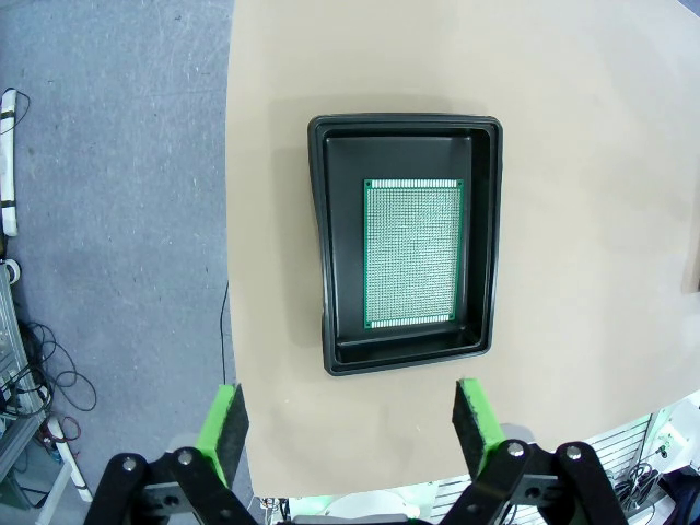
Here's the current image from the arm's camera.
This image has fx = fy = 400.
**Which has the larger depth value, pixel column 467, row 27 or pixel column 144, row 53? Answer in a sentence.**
Pixel column 144, row 53 lies farther out.

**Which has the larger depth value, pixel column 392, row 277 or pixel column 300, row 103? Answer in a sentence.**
Pixel column 392, row 277 lies farther out.

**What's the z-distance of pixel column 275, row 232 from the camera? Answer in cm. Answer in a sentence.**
It's 28.6 centimetres away.

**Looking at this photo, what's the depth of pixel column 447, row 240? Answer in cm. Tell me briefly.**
30.8 centimetres.

